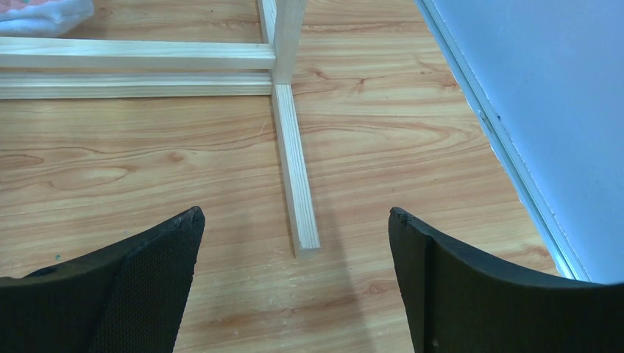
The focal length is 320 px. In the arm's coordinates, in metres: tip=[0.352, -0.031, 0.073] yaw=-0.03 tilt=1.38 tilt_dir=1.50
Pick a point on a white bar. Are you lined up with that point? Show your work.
White bar: at (24, 51)
Spot straight below the gripper: (281, 252)
Error right in the image ≈ -0.163 m
Error up in the image ≈ 0.100 m
Image right, in the arm's axes = (cos(yaw), sin(yaw)) = (cos(-0.03), sin(-0.03)) = (1.000, -0.030)
Image up, in the arm's axes = (-sin(yaw), cos(yaw)) = (0.030, 1.000)
Move = error right × image right + error up × image up = -0.163 × (1.000, -0.030) + 0.100 × (0.030, 1.000) = (-0.160, 0.105) m
Goal = tip + move = (0.352, -0.031) + (-0.160, 0.105) = (0.192, 0.074) m
Distance to move = √((-0.160)² + 0.105²) = 0.191 m
Lined up (within 0.02 m)? 0.191 ≥ 0.02, so no
